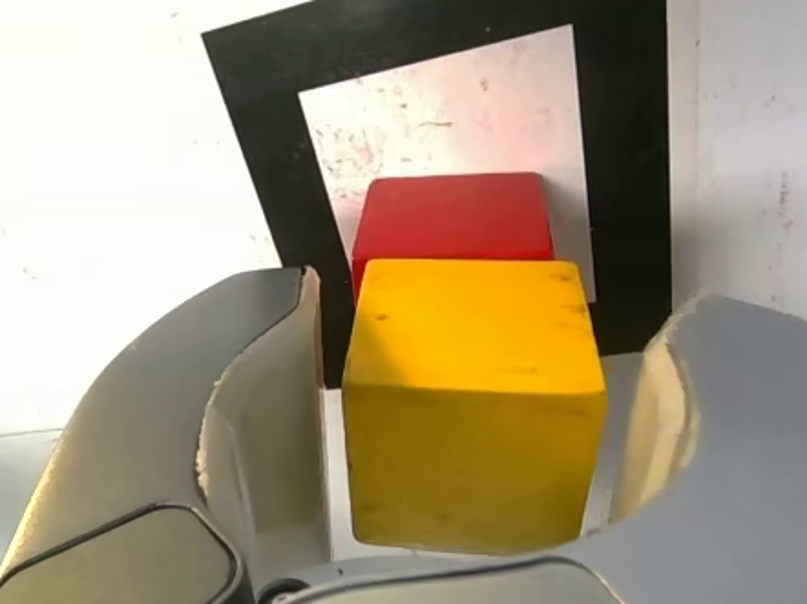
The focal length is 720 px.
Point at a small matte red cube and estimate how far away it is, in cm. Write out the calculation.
Location: (488, 216)
Edges: (354, 240), (544, 204)
Size in the image = √((544 - 354)² + (240 - 204)²) = 193 px
Real size ≈ 4.3 cm
Depth = focal length · real size / size in the image = 720 · 4.3 / 193 = 16.0 cm
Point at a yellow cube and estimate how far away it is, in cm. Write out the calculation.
Location: (475, 402)
Edges: (343, 404), (604, 408)
Size in the image = √((604 - 343)² + (408 - 404)²) = 261 px
Real size ≈ 4.0 cm
Depth = focal length · real size / size in the image = 720 · 4.0 / 261 = 11.0 cm
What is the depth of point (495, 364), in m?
0.112
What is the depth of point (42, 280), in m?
0.213
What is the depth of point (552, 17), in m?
0.149
